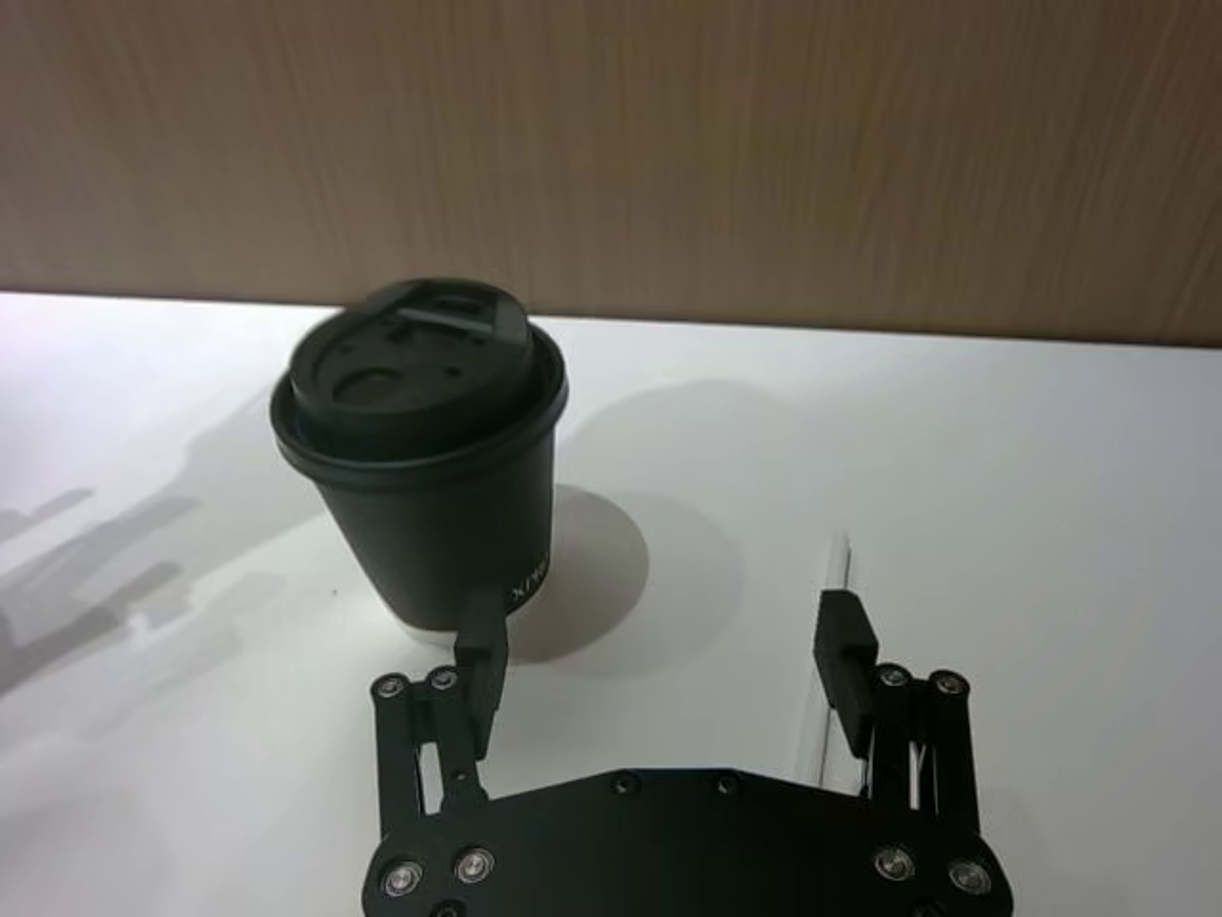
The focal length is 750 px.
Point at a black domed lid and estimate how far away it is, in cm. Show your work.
Position in the image: (413, 373)
Opposite edges: (295, 394), (532, 343)
Size in pixels = √((532 − 295)² + (394 − 343)²) = 242 px
True size ≈ 6.9 cm
Depth = focal length × true size ÷ size in pixels = 750 × 6.9 ÷ 242 = 21.4 cm
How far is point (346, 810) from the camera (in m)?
0.230
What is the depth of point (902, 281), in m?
0.416
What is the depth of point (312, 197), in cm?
44.5
